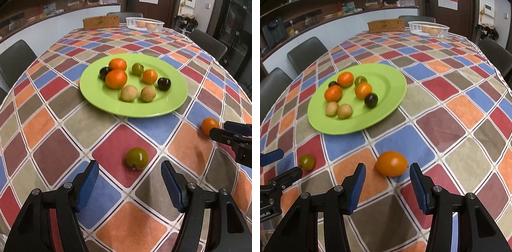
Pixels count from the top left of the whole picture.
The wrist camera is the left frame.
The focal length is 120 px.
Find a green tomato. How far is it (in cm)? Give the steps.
Pixel: (137, 158)
Endpoints: (125, 158), (148, 158)
Apparent size = 148 − 125 = 23 px
Physical size ≈ 2.7 cm
Distance = focal length × physical size / apparent size = 120 × 2.7 / 23 = 14.1 cm
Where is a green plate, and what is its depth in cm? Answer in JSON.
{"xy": [96, 91], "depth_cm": 19.8}
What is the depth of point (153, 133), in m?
0.175
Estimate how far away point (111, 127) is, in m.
0.177
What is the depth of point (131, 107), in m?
0.180
